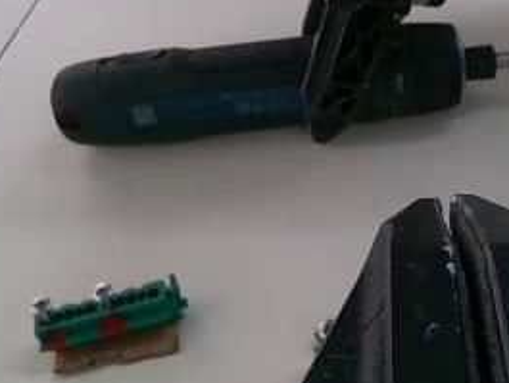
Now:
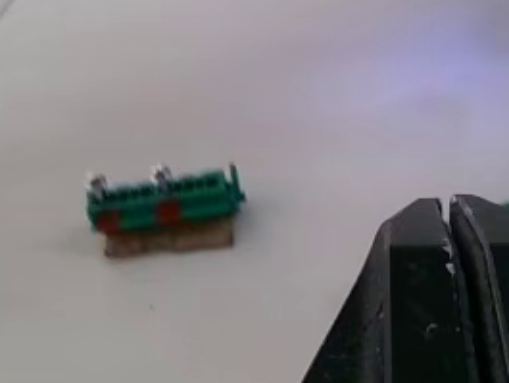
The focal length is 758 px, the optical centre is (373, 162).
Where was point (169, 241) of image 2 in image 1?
[116, 353]
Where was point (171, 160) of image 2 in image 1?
[112, 279]
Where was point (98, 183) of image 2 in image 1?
[43, 305]
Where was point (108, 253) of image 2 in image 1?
[57, 370]
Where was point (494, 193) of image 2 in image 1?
hidden
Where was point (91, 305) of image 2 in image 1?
out of view
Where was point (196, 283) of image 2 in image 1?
out of view
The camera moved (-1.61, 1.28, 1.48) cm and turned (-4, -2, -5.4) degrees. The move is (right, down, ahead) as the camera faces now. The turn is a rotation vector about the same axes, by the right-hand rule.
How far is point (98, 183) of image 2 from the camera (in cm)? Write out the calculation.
Match in image 1: (43, 305)
Lens distortion: small
Corrected for the turn = (43, 305) rotated by (4, 2, 5.4) degrees = (68, 220)
Shift in y = 220 − 183 = 37 px
Pixels from centre = 220 − 162 = 58 px
Depth = (focal length × move down − pixels from centre × move ahead) ÷ shift = (758 × 1.28 − 58 × 1.48) ÷ 37 = (970.24 − 85.84) ÷ 37 = 884.4 ÷ 37 = 23.9 cm
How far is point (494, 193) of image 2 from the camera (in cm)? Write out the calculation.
Match in image 1: hidden, so can't triangulate
Depth by eye ≈ 25.2 cm
